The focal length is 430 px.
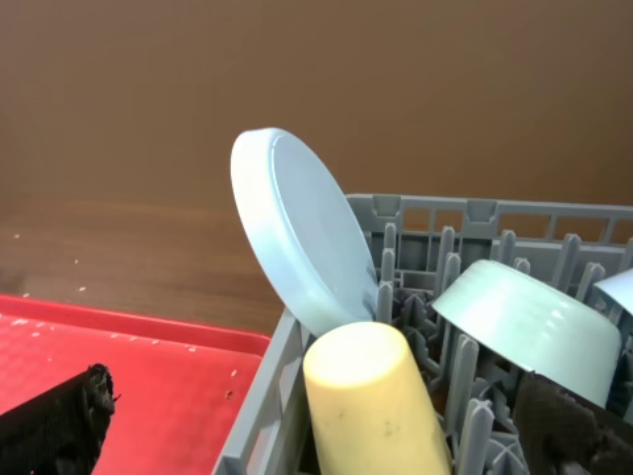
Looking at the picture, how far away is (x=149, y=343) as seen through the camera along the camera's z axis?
0.394 m

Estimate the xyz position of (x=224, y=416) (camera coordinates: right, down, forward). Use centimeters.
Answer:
(-6.8, 13.3, 31.8)

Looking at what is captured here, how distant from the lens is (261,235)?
241mm

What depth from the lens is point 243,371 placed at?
0.360 metres

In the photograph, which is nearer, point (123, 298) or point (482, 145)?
point (123, 298)

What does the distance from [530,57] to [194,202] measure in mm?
525

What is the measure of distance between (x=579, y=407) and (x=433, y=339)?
0.299m

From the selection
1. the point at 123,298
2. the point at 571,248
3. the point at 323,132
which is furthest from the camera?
the point at 323,132

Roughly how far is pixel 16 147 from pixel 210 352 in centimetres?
63.3

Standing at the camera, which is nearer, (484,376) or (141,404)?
(484,376)

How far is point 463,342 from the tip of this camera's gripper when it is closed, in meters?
0.184

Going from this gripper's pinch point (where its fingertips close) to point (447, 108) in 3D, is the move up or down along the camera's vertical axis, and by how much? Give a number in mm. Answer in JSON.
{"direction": "up", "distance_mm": 202}

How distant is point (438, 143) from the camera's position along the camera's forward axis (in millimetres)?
578

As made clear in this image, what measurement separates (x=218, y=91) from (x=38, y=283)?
346mm

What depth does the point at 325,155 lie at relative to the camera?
0.623m

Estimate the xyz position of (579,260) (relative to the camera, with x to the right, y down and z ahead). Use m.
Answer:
(0.254, 0.022, 0.412)

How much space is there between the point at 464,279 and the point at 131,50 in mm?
587

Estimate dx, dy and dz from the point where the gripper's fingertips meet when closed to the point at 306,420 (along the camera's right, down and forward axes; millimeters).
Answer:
(-6, 89, 194)

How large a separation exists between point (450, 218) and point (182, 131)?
0.433m

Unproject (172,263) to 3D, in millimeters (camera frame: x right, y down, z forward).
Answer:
(-184, 33, 543)

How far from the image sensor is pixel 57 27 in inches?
25.10

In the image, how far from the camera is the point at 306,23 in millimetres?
552

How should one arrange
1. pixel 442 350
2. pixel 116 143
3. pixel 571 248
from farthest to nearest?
pixel 116 143 → pixel 571 248 → pixel 442 350

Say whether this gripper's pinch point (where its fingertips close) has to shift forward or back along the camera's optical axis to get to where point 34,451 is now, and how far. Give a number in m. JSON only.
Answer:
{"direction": "back", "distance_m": 0.025}

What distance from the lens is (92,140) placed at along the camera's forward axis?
0.707 meters

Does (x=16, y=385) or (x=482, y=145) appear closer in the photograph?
(x=16, y=385)

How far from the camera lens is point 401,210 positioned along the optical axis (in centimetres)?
44.6
